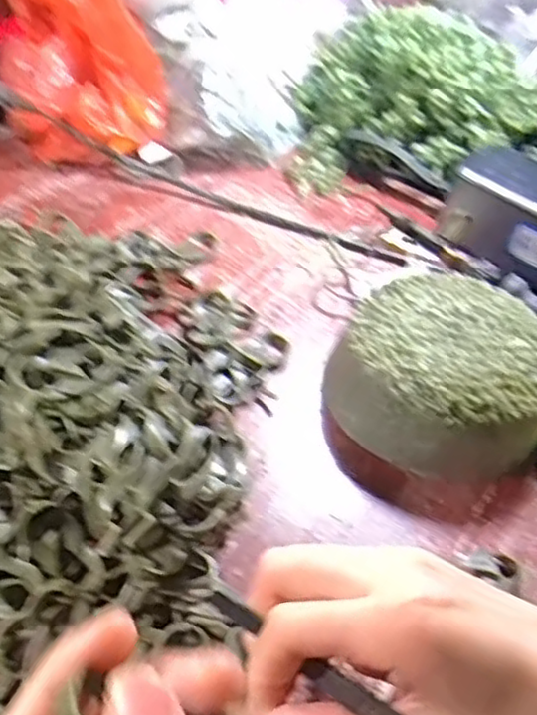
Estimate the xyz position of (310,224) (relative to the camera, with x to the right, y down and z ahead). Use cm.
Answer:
(2.6, -8.9, 47.9)

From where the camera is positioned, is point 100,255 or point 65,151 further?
point 65,151

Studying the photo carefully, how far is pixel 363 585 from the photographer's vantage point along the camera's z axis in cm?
23.0

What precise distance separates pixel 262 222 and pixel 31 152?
0.174 metres

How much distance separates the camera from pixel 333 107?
20.91 inches

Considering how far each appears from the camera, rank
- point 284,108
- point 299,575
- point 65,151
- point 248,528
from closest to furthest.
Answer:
point 299,575 → point 248,528 → point 65,151 → point 284,108

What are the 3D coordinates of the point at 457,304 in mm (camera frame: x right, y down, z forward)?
(94, -26, 370)

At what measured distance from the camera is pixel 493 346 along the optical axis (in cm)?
35.3

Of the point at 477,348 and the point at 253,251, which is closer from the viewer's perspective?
the point at 477,348

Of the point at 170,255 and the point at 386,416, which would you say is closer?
the point at 386,416

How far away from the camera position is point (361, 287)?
435 mm

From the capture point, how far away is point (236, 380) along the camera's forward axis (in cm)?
36.1

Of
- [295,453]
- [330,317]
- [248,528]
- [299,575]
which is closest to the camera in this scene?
[299,575]

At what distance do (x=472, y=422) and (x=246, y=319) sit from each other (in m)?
0.139

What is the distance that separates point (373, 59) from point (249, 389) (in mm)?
286

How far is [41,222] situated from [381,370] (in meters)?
0.239

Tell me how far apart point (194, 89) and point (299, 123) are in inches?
3.61

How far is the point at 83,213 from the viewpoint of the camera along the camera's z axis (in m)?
0.455

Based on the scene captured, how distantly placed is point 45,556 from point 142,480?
0.057m

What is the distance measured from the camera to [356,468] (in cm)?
34.8

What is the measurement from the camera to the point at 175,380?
33.8 cm

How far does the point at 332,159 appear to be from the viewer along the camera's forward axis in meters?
0.518

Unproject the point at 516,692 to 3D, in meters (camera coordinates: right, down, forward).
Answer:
(0.072, 0.099, 0.213)
